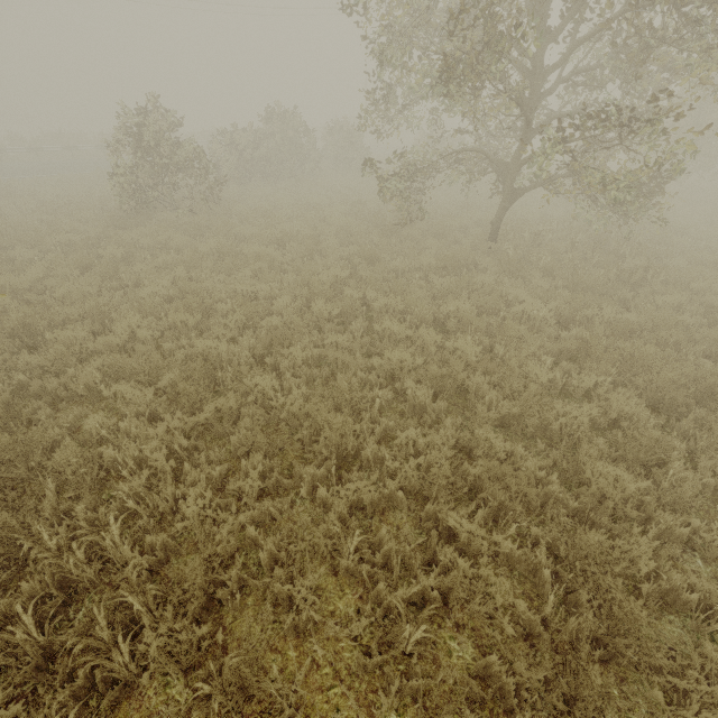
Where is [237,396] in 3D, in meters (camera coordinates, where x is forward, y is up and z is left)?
(5.10, -0.53, 1.73)

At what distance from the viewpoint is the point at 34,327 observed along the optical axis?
21.5 feet

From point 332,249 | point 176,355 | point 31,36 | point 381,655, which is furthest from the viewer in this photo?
point 31,36

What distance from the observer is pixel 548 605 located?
10.4 feet

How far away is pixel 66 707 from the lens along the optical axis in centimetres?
251

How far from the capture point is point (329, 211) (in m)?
13.4

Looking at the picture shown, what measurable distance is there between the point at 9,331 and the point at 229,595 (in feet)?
20.8

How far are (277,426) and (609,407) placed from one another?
480 cm

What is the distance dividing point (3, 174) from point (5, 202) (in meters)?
9.08

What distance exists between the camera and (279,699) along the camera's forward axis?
8.63ft

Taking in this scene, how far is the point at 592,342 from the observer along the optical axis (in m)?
5.79

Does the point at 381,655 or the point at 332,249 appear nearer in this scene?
the point at 381,655

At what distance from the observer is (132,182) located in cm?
1220

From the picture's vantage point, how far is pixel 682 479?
409 cm

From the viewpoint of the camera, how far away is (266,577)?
317 cm

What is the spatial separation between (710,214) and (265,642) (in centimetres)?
1928

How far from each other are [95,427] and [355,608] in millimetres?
4294

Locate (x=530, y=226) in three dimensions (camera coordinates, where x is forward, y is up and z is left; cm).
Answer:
(1097, 406, -523)

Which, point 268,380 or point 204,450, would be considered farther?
point 268,380

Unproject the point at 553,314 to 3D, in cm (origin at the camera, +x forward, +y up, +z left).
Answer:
(724, 89, -392)

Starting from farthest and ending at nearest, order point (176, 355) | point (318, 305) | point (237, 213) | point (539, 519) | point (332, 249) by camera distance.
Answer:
point (237, 213)
point (332, 249)
point (318, 305)
point (176, 355)
point (539, 519)

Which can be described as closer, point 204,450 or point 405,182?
point 204,450

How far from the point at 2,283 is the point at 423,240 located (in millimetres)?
10168
